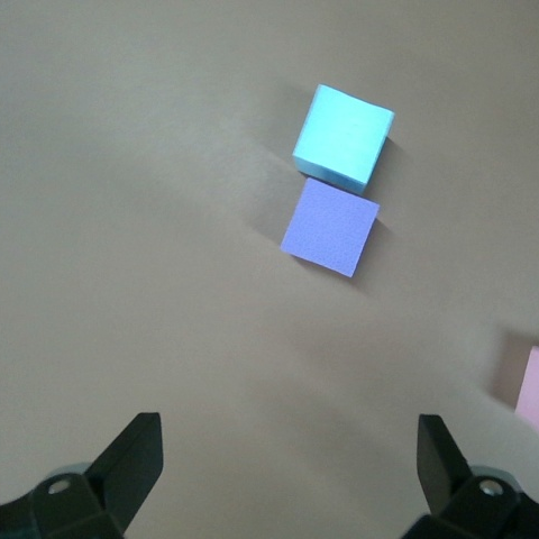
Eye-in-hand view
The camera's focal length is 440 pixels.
Q1. Edge to edge, how wide is the purple block at (329, 229)?
A1. 5.9cm

Q2. Now find how far the purple block at (329, 229) is from the light blue block at (344, 131).
A2. 7.6cm

Q3. Find the depth of the light blue block at (344, 131).
A3. 33.5cm

